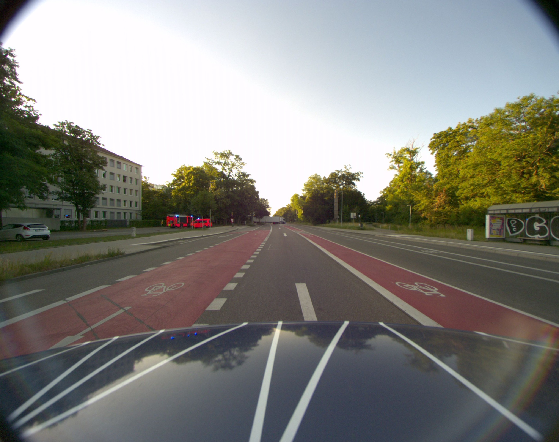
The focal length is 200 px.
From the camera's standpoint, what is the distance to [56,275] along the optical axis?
258 inches

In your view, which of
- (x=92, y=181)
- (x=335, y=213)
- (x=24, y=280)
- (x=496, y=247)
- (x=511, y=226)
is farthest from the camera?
(x=335, y=213)

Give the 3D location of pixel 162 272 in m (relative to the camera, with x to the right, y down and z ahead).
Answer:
(-4.12, 1.70, 6.86)

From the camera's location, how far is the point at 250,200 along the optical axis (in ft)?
186

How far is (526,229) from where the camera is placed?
570 inches

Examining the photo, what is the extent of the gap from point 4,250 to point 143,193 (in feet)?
200

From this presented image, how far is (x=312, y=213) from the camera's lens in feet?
212

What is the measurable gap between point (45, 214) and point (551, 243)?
2160 inches

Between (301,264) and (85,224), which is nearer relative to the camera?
(301,264)

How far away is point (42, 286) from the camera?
561 cm

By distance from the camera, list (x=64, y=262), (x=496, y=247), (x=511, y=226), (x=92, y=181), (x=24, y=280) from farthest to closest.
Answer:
(x=92, y=181) > (x=511, y=226) > (x=496, y=247) > (x=64, y=262) > (x=24, y=280)

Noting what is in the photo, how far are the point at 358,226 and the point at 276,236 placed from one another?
21593 mm

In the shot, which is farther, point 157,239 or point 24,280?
point 157,239

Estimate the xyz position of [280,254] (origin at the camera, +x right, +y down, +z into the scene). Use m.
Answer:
(-0.02, 1.56, 9.74)

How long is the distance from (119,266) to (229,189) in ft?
152

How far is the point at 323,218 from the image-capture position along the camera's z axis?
76.2 metres

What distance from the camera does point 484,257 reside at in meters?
9.74

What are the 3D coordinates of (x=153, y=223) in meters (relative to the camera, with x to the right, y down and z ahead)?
(-31.90, -0.06, 49.35)

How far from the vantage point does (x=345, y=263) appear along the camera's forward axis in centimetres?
772

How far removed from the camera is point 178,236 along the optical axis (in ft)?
66.1

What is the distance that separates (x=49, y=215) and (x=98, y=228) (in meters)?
6.17

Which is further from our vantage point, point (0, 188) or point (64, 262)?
point (0, 188)

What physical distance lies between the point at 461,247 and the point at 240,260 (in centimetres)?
1413
